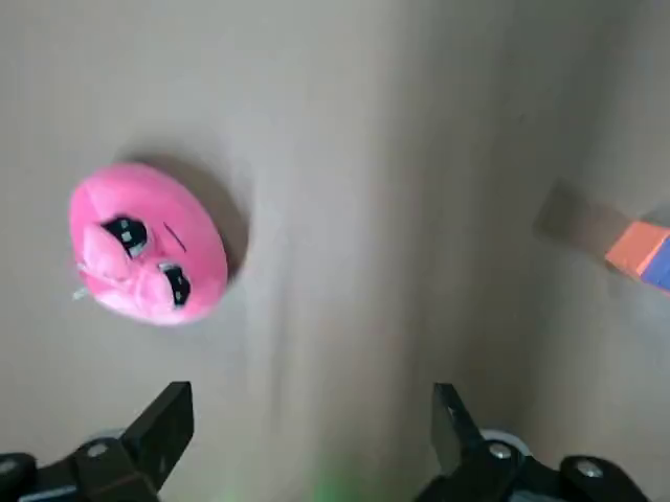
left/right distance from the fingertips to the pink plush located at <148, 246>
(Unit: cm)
left 17.3
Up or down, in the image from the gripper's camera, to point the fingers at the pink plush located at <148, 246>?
up
